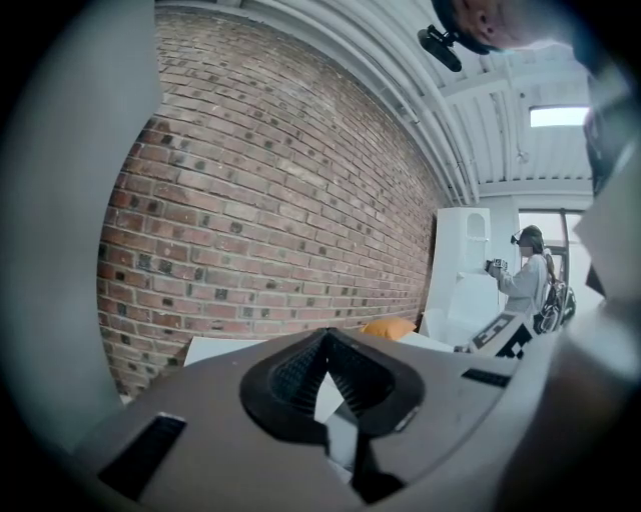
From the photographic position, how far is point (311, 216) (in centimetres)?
63.1

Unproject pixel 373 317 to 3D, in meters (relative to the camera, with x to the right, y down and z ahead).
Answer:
(0.330, 0.406, 0.919)

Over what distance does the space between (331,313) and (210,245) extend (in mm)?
597

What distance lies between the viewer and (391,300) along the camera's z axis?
1024mm

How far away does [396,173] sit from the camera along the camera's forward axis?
3.256 ft

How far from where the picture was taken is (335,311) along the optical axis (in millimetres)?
735

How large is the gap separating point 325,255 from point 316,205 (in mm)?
225

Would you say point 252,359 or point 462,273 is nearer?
point 252,359

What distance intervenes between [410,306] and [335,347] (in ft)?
4.713

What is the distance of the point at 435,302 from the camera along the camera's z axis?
4.056 ft

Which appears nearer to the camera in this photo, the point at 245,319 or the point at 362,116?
the point at 245,319

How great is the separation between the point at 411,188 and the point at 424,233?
0.466 m

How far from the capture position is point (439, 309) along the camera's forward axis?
3.542 feet

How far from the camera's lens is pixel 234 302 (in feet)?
1.578

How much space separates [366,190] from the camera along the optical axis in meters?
0.810

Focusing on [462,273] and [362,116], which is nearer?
[362,116]

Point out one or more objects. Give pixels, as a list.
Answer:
- person [526,285]

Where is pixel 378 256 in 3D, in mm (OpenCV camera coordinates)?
(343, 7, 899)
